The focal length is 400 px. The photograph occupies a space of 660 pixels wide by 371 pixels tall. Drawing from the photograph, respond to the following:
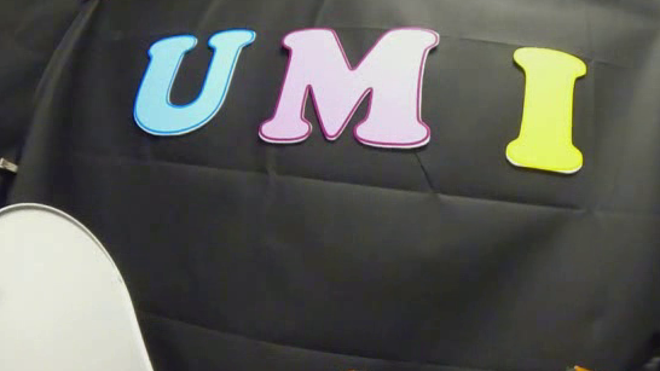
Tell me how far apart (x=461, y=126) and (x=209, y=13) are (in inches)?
30.99

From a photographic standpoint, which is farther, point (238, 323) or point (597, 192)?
point (238, 323)

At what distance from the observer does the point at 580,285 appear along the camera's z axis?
0.581m

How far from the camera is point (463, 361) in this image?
0.613 m

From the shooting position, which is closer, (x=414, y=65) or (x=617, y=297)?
(x=617, y=297)

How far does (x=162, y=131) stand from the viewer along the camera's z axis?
36.01 inches

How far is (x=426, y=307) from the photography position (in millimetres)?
655

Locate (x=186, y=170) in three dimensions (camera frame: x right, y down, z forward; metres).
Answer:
(-0.331, -0.041, 0.863)

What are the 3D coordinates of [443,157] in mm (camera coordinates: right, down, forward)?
(206, -60, 708)

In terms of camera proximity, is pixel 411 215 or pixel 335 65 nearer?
pixel 411 215

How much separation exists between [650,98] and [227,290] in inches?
39.15

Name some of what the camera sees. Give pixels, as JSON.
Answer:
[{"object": "toilet lid", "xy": [48, 341]}]

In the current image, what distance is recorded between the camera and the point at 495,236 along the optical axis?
0.648 m

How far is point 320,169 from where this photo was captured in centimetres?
77.0

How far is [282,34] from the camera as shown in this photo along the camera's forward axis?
88.5cm

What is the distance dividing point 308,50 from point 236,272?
554 millimetres

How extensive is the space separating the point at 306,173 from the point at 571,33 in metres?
0.662

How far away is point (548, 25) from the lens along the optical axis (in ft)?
2.337
